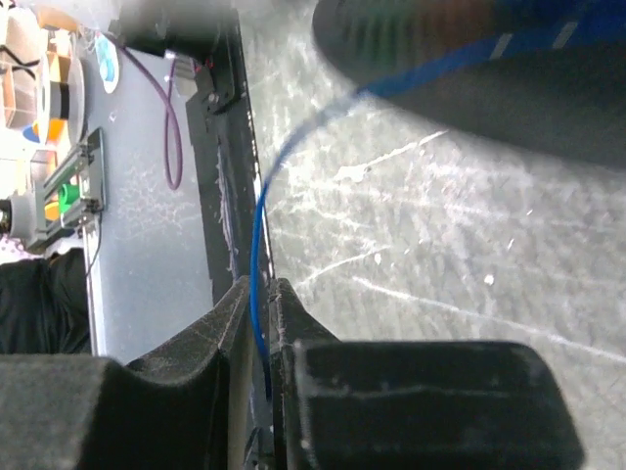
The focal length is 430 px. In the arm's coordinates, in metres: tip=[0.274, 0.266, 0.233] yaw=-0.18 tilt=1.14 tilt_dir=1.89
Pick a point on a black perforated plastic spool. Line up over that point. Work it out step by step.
Black perforated plastic spool: pixel (584, 103)
Going straight down, the gripper lands at: (499, 270)
Offset right in the picture ≈ 0.056 m
Offset up in the picture ≈ 0.105 m
Picture right, in the arm's axes = (cos(yaw), sin(yaw)) = (cos(-0.18), sin(-0.18)) = (0.984, -0.179)
Picture up, in the arm's axes = (-sin(yaw), cos(yaw)) = (0.179, 0.984)
Move = offset right * picture right + offset up * picture up = 0.056 * (0.984, -0.179) + 0.105 * (0.179, 0.984) = (0.074, 0.093) m
Target = tip + move = (0.274, 0.266) + (0.074, 0.093) = (0.348, 0.359) m
Distance to move = sqrt(0.074^2 + 0.093^2) = 0.119 m
Lined up already (within 0.02 m)? 0.119 >= 0.02, so no
